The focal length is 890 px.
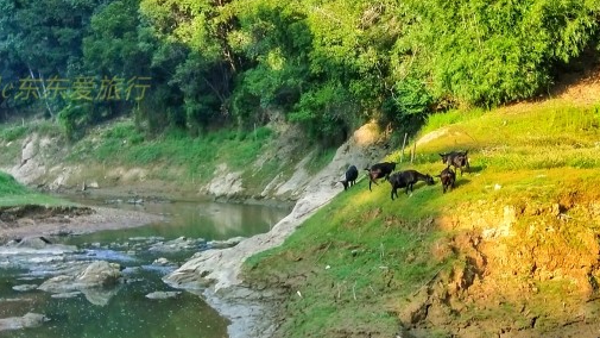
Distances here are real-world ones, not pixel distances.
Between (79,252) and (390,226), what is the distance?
16343 millimetres

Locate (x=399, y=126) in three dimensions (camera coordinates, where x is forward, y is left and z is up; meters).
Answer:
(41.70, -4.72, 1.99)

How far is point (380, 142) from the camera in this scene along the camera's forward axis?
42.1m

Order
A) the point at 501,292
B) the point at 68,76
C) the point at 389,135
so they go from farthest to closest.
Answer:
the point at 68,76, the point at 389,135, the point at 501,292

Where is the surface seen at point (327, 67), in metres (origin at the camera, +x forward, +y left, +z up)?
(45.42, -1.42, 5.17)

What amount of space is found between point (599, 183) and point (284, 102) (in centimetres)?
3669

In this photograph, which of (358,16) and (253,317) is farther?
(358,16)

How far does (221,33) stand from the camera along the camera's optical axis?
60932 mm

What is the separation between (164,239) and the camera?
3797 centimetres

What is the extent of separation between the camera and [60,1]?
7605 cm

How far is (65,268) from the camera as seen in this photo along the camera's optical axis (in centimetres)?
3002

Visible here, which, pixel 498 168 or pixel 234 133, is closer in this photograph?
pixel 498 168

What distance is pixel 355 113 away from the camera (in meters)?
45.3

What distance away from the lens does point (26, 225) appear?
139 ft

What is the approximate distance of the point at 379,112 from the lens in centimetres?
4246

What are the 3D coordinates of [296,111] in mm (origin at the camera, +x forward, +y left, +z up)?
(51066, 169, 3290)

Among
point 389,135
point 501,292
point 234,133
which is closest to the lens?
point 501,292

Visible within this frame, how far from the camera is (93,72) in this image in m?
75.3

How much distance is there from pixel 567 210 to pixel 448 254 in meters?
2.81

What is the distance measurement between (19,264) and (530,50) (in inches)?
769

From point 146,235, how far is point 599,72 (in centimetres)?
2060

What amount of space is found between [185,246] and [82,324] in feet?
43.2

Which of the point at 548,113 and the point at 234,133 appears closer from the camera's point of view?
the point at 548,113
